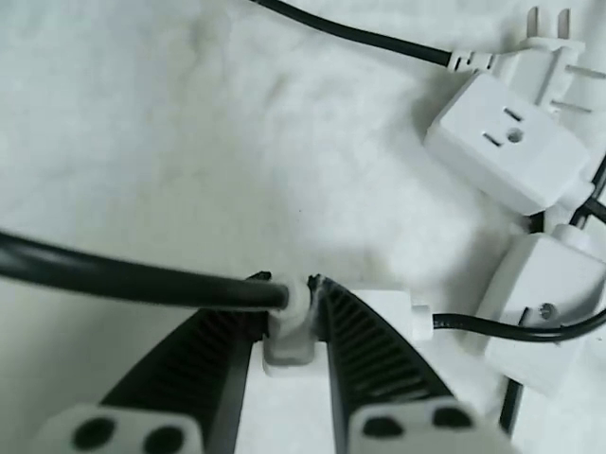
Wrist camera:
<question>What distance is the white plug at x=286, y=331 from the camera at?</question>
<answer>That's 120 millimeters.</answer>
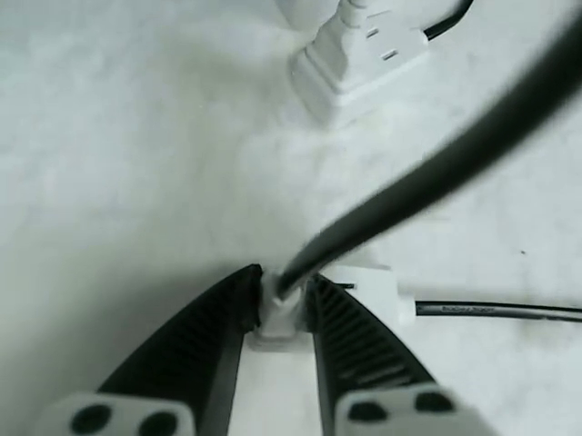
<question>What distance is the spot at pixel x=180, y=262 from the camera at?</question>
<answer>That's 143 millimeters.</answer>
